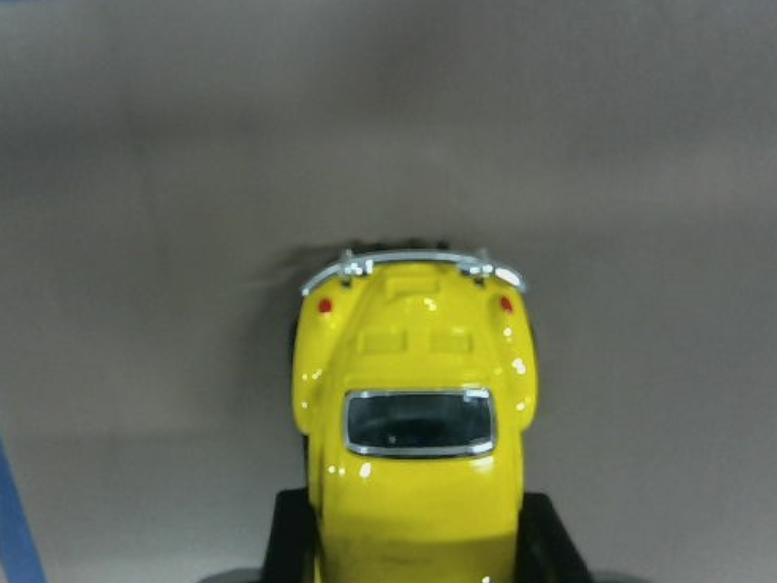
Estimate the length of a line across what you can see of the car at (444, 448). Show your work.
Real size ≈ 3.9 cm
Edge pixels: (308, 450), (521, 448)
Size in pixels = √((521 - 308)² + (450 - 448)²) = 213 px
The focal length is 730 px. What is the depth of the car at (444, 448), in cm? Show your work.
Depth = focal length × real size / size in pixels = 730 × 3.9 / 213 = 13.4 cm
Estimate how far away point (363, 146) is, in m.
0.138
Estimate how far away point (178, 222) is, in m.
0.143
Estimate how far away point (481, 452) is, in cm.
12.8
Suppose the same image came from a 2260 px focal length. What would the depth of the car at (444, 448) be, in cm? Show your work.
Depth = focal length × real size / size in pixels = 2260 × 3.9 / 213 = 41.4 cm
